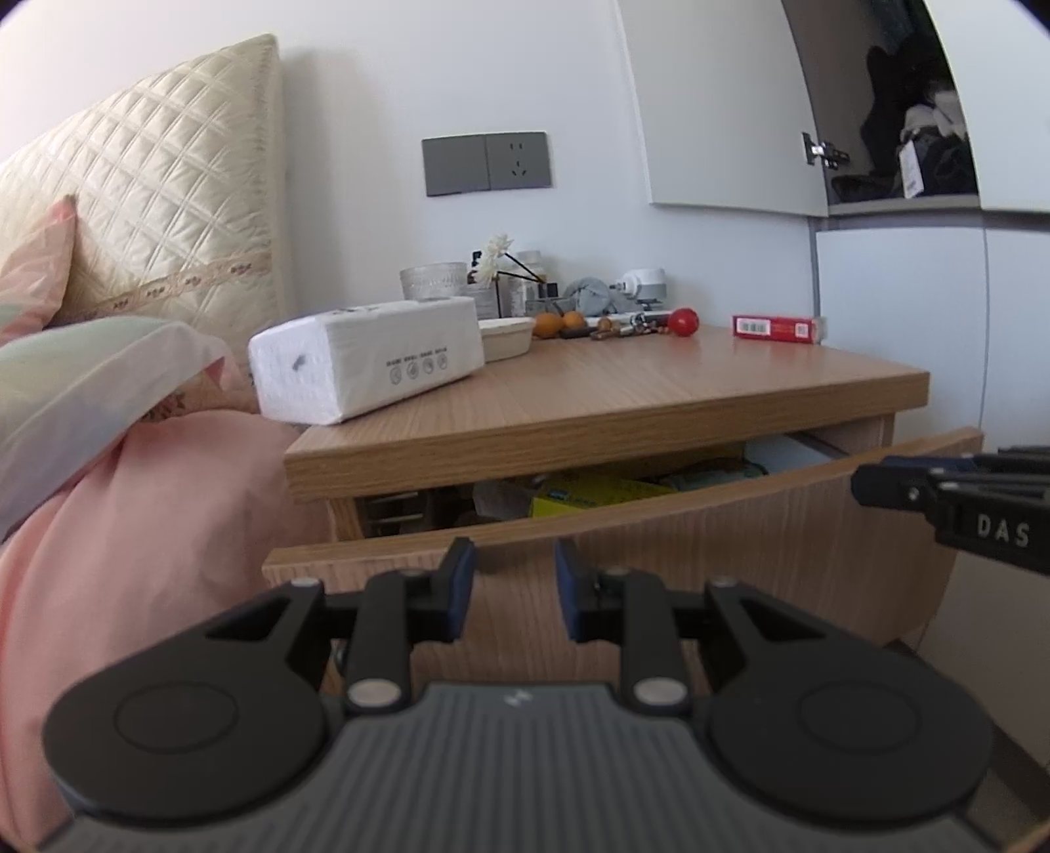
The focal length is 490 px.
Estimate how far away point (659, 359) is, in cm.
33.9
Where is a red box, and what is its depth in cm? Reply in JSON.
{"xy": [796, 330], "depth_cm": 37.5}
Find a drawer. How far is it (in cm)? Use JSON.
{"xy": [793, 534], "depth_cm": 16.9}
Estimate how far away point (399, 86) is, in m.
0.527
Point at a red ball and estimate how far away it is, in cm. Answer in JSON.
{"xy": [683, 321], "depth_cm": 45.0}
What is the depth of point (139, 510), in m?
0.220
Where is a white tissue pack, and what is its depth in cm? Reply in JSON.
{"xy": [336, 365], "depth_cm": 23.4}
